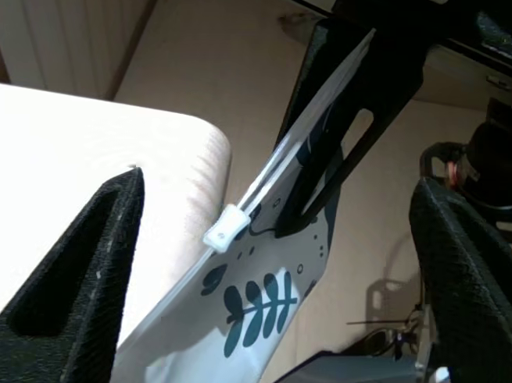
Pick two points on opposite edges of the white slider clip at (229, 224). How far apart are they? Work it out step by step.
True size ≈ 1.3 cm
Edge pixels: (212, 247), (241, 210)
Size in pixels = √((241 − 212)² + (247 − 210)²) = 47 px
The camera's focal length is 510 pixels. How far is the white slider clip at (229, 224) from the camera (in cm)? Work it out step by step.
Depth = focal length × true size ÷ size in pixels = 510 × 1.3 ÷ 47 = 14.1 cm
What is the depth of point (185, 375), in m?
0.154
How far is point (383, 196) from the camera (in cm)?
132.4
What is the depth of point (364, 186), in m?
1.333
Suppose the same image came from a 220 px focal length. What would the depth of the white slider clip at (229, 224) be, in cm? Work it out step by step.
Depth = focal length × true size ÷ size in pixels = 220 × 1.3 ÷ 47 = 6.1 cm
